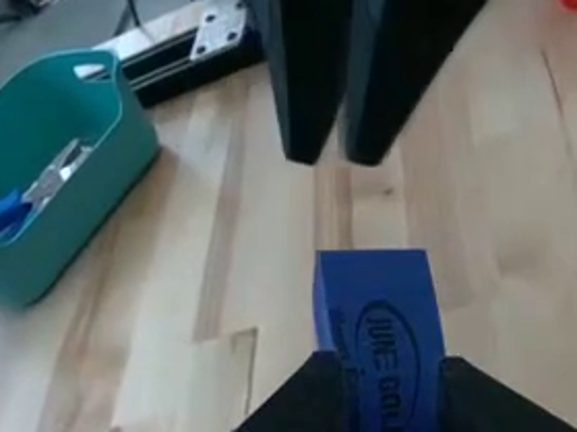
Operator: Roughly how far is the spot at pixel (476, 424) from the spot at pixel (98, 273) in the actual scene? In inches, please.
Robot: Close to 16.6 in.
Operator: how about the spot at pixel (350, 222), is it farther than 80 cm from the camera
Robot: no
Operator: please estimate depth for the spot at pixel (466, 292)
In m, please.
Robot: It's 0.314 m away.
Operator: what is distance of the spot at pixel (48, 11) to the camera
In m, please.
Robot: Approximately 3.866 m.
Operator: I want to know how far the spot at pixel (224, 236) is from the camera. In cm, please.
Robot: About 43.2 cm.
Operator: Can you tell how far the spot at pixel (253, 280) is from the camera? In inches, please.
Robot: About 15.4 in.
